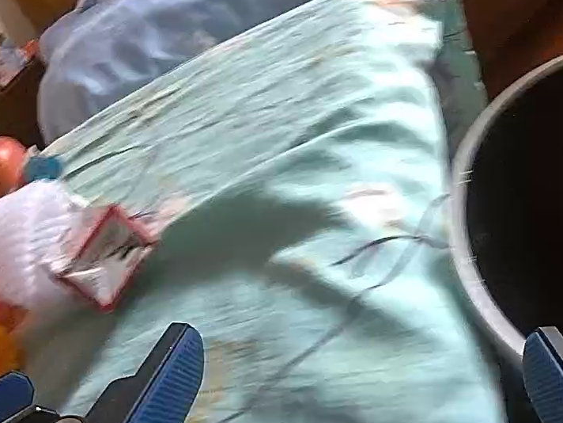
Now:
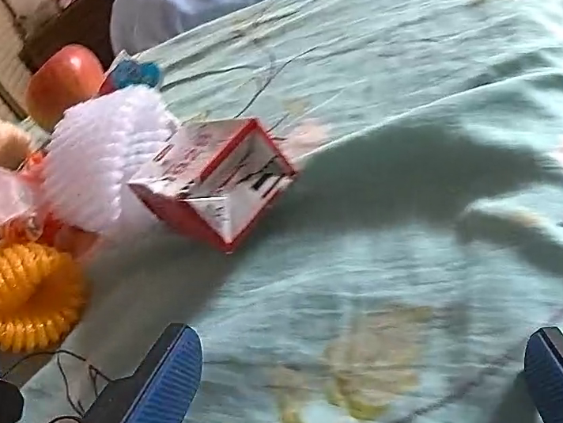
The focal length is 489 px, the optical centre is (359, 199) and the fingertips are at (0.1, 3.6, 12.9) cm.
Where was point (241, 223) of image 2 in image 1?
[115, 288]
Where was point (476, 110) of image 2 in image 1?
[284, 171]
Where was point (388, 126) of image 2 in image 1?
[220, 194]
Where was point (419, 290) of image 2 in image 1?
[233, 328]
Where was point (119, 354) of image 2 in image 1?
[48, 398]
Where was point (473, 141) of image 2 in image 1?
[275, 201]
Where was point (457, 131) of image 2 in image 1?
[264, 193]
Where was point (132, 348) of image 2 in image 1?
[53, 395]
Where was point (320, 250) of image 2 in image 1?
[173, 303]
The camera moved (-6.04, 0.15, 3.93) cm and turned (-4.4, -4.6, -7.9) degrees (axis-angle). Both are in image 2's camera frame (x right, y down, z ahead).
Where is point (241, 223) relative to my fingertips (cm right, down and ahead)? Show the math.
Same point in image 1: (115, 288)
Lens distortion: too large to triangulate
Depth by eye: about 19.0 cm
Right of the camera = (x - centre x) * depth / focal length = (241 - 359) * 19.0 / 489 = -4.6 cm
Down from the camera = (y - centre y) * depth / focal length = (223 - 199) * 19.0 / 489 = 0.9 cm
From the fingertips = (right, down, depth) - fingertips = (-4.6, 0.9, 19.0) - (0.1, 3.6, 12.9) = (-4.7, -2.7, 6.1) cm
Is that point where the fingertips would close? no
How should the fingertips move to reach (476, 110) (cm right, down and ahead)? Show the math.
Same point in image 1: (284, 171)
Lens distortion: small
Without the rotation = (284, 171) rotated by (4.4, 4.6, 7.9) degrees = (330, 126)
Parallax in x = 330 - 476 = -146 px
Pixels from centre = 330 - 359 = -29 px
Depth = (focal length * move right - pixels from centre * move ahead) / parallax = (489 * (-6.04) - (-29) * 3.93) / (-146) = (-2953.56 - (-113.97)) / (-146) = -2839.59 / (-146) = 19.4 cm
Right of the camera: about 4.8 cm
Down from the camera: about -3.7 cm
From the fingertips = (right, down, depth) - fingertips = (4.8, -3.7, 19.4) - (0.1, 3.6, 12.9) = (4.7, -7.3, 6.5) cm
Is that point where the fingertips would close? no
